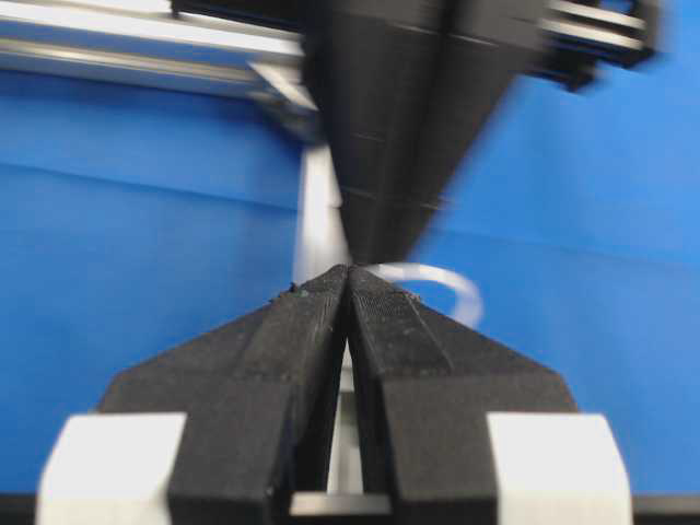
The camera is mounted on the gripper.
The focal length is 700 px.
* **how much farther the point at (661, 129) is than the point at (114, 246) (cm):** 11.8
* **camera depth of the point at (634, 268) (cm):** 31.5
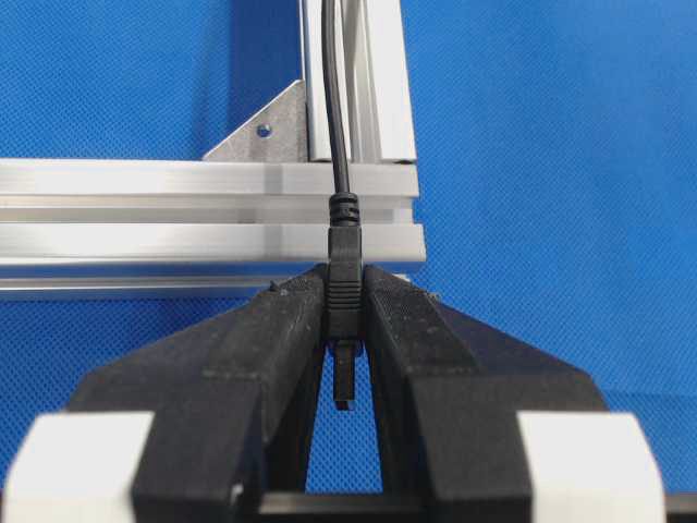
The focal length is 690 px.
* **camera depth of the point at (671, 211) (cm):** 23.9
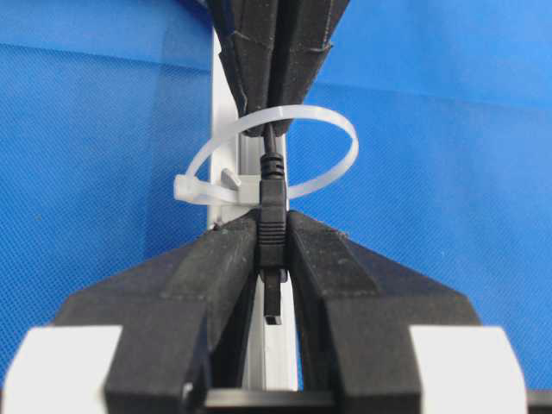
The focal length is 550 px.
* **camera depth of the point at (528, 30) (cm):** 32.5
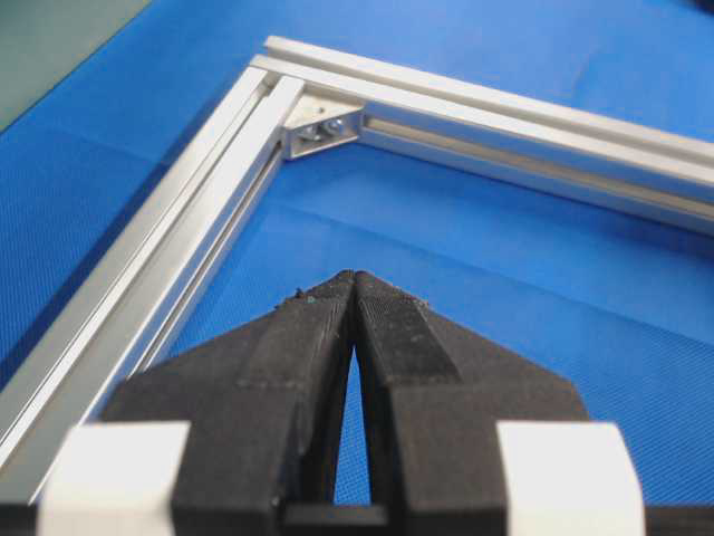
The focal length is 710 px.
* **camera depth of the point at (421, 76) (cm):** 34.1
